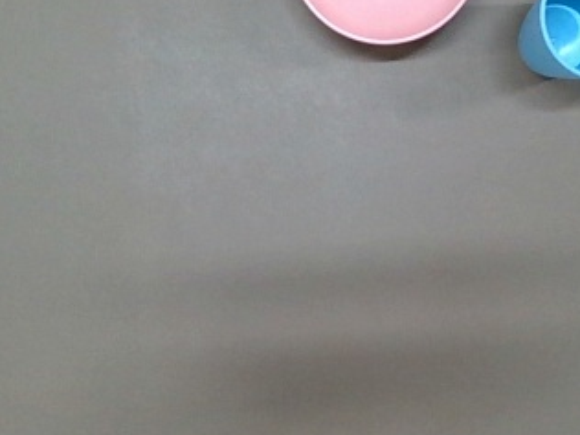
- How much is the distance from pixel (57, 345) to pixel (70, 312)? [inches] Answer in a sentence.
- The distance of pixel (57, 345) from pixel (70, 312) is about 1.2 inches.
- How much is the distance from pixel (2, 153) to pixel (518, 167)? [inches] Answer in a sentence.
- The distance of pixel (2, 153) from pixel (518, 167) is about 16.1 inches.
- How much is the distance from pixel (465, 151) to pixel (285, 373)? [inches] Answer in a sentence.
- The distance of pixel (465, 151) from pixel (285, 373) is about 8.9 inches.
